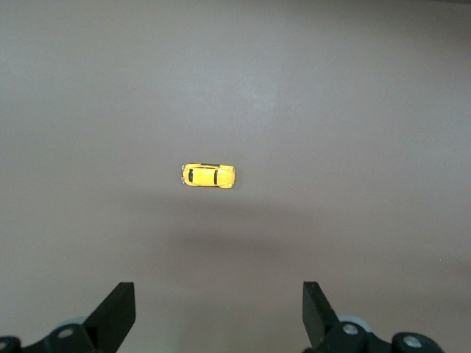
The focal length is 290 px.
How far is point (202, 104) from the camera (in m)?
0.578
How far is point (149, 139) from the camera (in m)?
0.587
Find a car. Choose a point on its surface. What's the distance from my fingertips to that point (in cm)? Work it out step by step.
Where the fingertips would meet: at (219, 287), depth: about 16.4 cm
Car: at (208, 176), depth: about 56.1 cm
Forward = object depth - fingertip depth = 56.1 - 16.4 = 39.7 cm
Right of the fingertips: about -4.7 cm
Down from the fingertips: about -6.8 cm
Straight-line distance = sqrt(forward^2 + right^2 + down^2) = sqrt(39.7^2 + (-4.7)^2 + (-6.8)^2) = 40.6 cm
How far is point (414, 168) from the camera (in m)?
0.596
